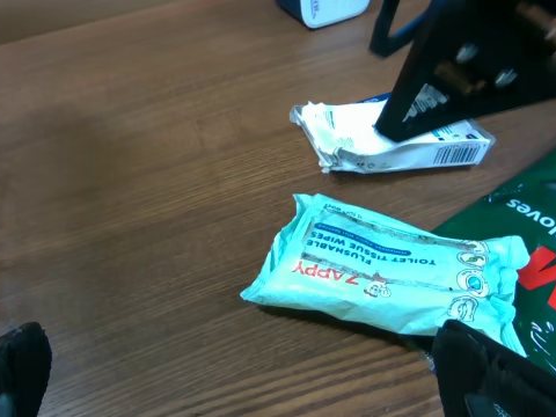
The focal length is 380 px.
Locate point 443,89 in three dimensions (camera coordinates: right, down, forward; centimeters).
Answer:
(7.7, -5.6, 18.3)

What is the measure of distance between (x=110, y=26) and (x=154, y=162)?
287 mm

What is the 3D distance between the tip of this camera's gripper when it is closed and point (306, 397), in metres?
0.10

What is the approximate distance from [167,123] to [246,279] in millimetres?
176

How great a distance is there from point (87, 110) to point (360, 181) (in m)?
0.27

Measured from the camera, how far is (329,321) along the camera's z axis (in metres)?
0.20

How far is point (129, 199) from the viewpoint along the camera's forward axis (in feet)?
0.88

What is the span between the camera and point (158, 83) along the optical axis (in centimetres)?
36.9

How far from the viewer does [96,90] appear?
1.208ft

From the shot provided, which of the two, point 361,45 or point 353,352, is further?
point 361,45

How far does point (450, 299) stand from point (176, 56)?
1.186 feet

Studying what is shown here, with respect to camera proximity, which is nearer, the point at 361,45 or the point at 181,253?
the point at 181,253

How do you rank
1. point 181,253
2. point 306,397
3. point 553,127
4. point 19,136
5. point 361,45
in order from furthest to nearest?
1. point 361,45
2. point 19,136
3. point 553,127
4. point 181,253
5. point 306,397

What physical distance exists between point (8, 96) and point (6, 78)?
0.148 ft

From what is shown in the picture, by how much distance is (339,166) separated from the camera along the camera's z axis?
260 millimetres

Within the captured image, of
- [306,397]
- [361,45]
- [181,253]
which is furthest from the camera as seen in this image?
[361,45]

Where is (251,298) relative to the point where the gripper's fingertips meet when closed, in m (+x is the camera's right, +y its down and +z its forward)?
(-0.004, 0.013, 0.101)

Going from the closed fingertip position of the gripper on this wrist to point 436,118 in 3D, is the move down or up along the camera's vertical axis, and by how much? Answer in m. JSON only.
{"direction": "up", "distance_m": 0.078}

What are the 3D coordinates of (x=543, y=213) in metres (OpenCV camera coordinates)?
(0.151, 0.003, 0.227)

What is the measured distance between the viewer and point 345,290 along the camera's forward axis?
0.18m

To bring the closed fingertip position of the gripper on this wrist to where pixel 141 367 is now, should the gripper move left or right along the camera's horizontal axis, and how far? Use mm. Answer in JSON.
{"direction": "left", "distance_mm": 62}

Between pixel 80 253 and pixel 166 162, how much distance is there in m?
0.10

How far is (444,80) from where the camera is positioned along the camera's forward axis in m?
0.18

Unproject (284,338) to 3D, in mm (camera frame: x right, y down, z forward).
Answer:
(3, 69, 200)

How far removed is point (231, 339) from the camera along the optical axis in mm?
200

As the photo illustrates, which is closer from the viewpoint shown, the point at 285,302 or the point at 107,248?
the point at 285,302

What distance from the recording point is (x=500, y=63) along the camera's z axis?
16.2 cm
